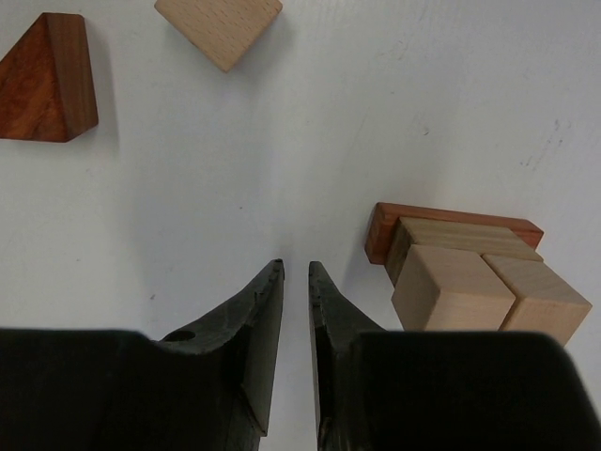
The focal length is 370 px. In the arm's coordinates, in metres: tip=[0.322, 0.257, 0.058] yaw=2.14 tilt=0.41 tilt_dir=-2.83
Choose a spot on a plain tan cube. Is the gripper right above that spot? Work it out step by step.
Plain tan cube: pixel (447, 290)
Where the gripper would land: (288, 218)
Gap right in the picture ≈ 0.051 m
Gap up in the picture ≈ 0.007 m (measured parallel to the ground, though from here the point appears below the landing spot)
Picture right, in the arm's axes = (cos(yaw), sin(yaw)) = (cos(2.14), sin(2.14)) = (-0.539, 0.842)
Picture up, in the arm's axes = (-sin(yaw), cos(yaw)) = (-0.842, -0.539)
Move = gap right × picture right + gap up × picture up = 0.051 × (-0.539, 0.842) + 0.007 × (-0.842, -0.539) = (-0.033, 0.039) m
New position = tip + move = (0.322, 0.257) + (-0.033, 0.039) = (0.289, 0.296) m
Distance to move = √((-0.033)² + 0.039²) = 0.051 m
Lined up (within 0.02 m)? 0.051 ≥ 0.02, so no
